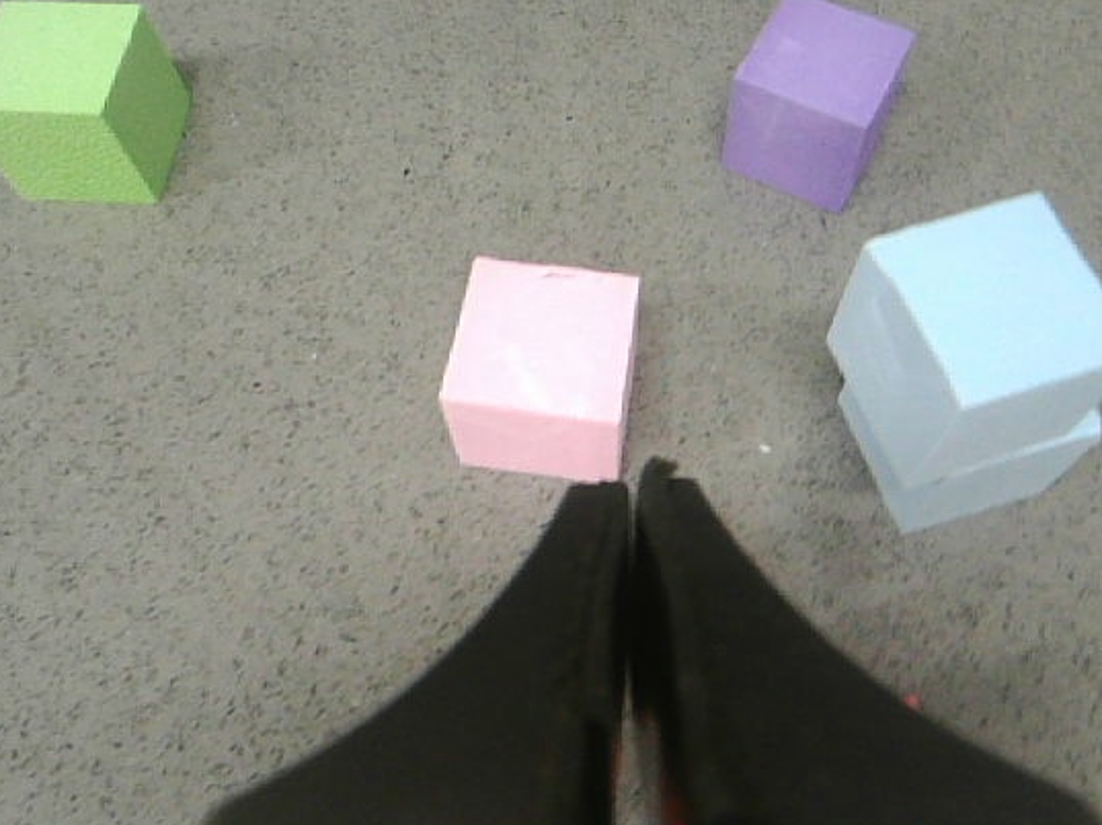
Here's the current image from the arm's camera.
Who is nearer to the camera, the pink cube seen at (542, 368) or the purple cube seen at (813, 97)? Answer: the pink cube
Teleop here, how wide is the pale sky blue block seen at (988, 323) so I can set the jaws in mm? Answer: 81 mm
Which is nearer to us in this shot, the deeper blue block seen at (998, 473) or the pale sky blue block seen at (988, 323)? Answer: the pale sky blue block
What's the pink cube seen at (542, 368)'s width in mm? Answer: 63 mm
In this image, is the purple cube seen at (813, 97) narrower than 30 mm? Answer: nope
